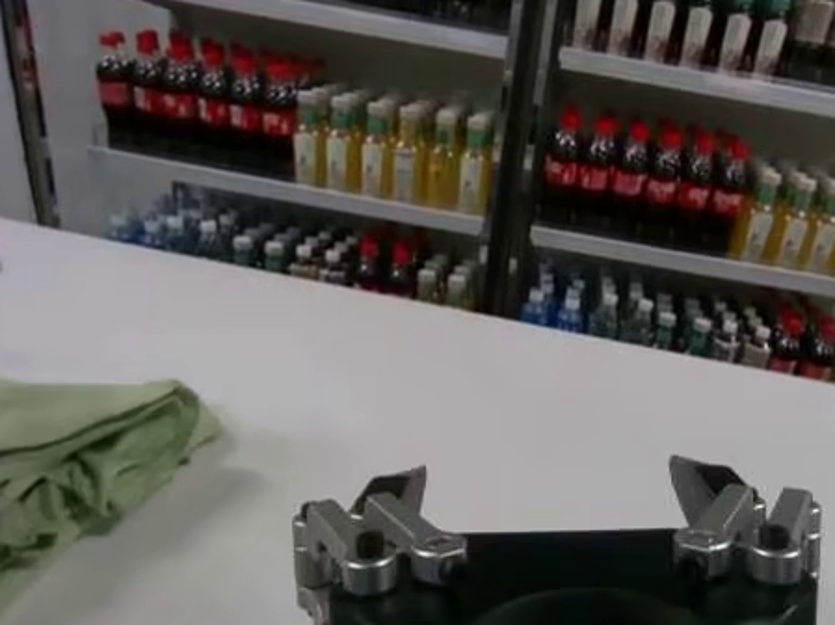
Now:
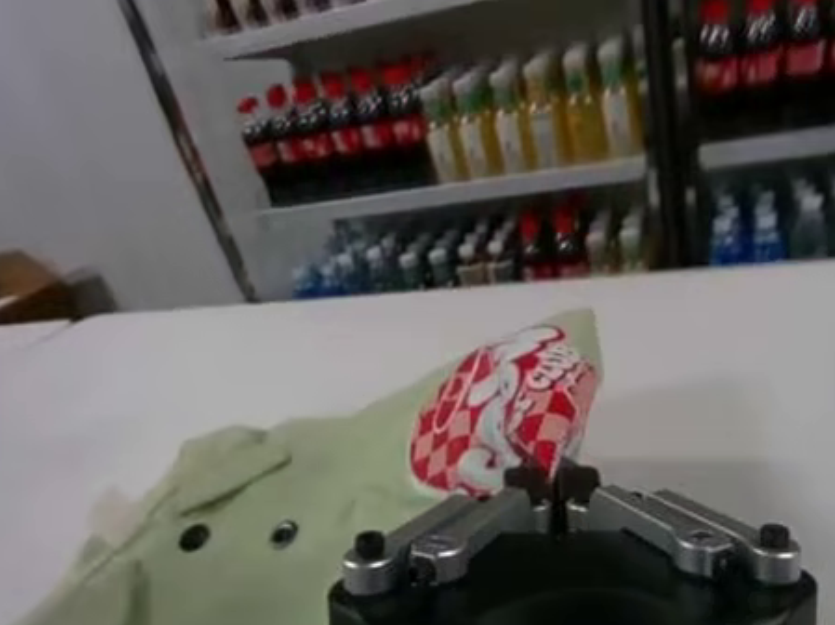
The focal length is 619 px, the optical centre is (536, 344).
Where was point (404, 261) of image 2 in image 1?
[238, 242]
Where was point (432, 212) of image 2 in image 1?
[279, 206]
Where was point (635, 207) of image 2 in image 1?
[468, 259]
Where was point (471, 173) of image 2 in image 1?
[328, 183]
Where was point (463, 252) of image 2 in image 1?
[301, 251]
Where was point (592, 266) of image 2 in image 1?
[416, 299]
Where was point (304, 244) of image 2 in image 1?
[133, 194]
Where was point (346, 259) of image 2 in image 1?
[176, 223]
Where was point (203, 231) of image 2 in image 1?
[8, 143]
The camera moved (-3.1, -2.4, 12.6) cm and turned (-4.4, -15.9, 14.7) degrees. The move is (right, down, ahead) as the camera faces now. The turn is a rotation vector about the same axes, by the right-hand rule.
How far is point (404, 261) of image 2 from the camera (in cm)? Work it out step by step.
Same point in image 1: (238, 242)
Lens distortion: small
Corrected for the turn = (238, 242) rotated by (4.4, 15.9, -14.7) degrees = (405, 257)
Parallax in y = 257 - 261 = -4 px, too small to triangulate
Depth by eye ≈ 141.1 cm
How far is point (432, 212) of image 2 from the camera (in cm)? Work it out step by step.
Same point in image 1: (279, 206)
Lens distortion: small
Corrected for the turn = (279, 206) rotated by (4.4, 15.9, -14.7) degrees = (430, 213)
Parallax in x = 430 - 432 = -2 px, too small to triangulate
Depth by eye ≈ 158.9 cm
